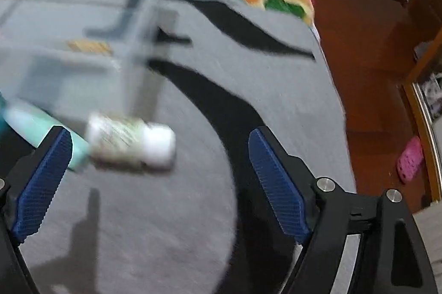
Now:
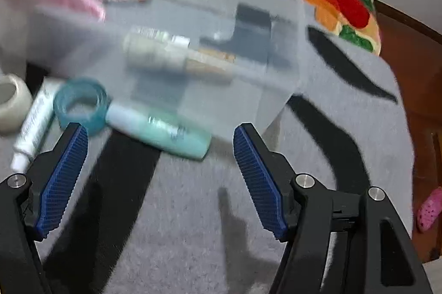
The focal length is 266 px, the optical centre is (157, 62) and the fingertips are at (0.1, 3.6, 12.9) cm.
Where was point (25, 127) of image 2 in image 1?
out of view
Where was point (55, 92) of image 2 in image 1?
out of view
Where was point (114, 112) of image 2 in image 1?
[8, 114]
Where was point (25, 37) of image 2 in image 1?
out of view
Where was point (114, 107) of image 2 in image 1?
[8, 109]
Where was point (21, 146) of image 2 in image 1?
out of view
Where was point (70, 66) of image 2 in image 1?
out of view
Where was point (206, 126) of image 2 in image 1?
[81, 114]
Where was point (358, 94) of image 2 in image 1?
[264, 58]
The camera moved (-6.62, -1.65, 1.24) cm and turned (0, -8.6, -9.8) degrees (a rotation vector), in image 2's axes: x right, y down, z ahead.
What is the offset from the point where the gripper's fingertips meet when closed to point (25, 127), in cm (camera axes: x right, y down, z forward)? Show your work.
Match in image 1: out of view, so can't triangulate
Depth ≈ 16.1 cm
Right of the camera ≈ -9.0 cm
Down from the camera ≈ 4.4 cm
Offset = (right, down, depth) - fingertips = (-9.0, 4.4, 16.1) - (0.1, 3.6, 12.9) = (-9.1, 0.8, 3.2) cm
If I closed now, would that point be between the fingertips? no
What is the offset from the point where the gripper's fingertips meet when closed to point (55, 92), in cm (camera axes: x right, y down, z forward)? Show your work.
Match in image 1: out of view, so can't triangulate
Depth ≈ 18.5 cm
Right of the camera ≈ -7.5 cm
Down from the camera ≈ 2.2 cm
Offset = (right, down, depth) - fingertips = (-7.5, 2.2, 18.5) - (0.1, 3.6, 12.9) = (-7.6, -1.4, 5.6) cm
If I closed now, would that point be between the fingertips? no
